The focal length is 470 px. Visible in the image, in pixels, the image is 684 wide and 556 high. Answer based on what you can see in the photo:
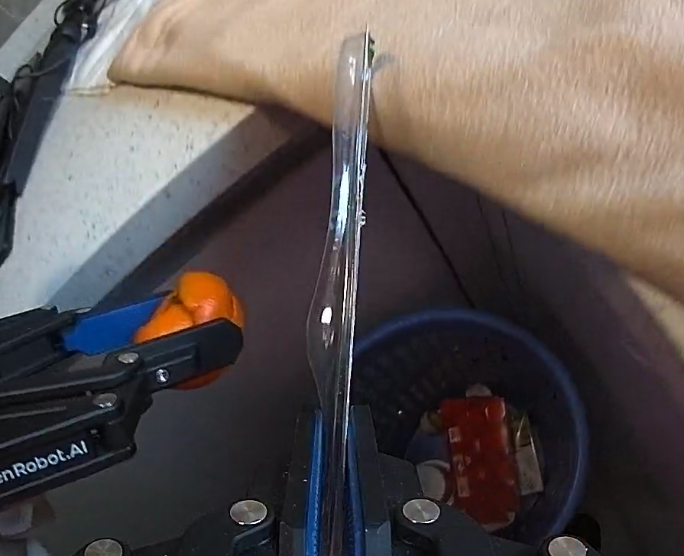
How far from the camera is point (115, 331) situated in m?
0.19

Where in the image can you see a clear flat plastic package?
[346, 217]

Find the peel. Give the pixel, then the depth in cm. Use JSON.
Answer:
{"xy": [189, 317], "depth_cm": 17.7}

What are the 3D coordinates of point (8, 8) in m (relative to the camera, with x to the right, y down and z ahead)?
(-0.487, -0.405, 0.478)

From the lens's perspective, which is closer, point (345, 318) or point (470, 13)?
point (345, 318)

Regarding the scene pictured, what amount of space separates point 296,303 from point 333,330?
26.9 centimetres

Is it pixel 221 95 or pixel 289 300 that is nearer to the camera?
pixel 221 95

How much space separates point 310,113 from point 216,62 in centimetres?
6.8

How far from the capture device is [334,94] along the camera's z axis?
0.540 ft

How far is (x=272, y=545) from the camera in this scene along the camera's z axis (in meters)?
0.07

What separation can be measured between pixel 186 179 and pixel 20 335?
0.362 feet

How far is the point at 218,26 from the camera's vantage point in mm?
220

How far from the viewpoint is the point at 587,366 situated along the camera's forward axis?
0.34 m

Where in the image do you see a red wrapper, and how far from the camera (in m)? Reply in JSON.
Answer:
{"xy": [481, 455], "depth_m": 0.505}

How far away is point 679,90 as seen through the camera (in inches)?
4.00

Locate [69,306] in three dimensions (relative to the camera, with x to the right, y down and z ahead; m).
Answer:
(-0.162, 0.015, 0.246)

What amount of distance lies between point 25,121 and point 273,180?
9.29 inches

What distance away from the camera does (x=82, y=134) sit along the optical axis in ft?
0.96

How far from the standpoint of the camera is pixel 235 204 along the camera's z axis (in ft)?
0.91

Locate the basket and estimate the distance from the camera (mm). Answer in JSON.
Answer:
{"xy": [563, 401], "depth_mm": 337}

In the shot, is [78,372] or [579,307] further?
[579,307]
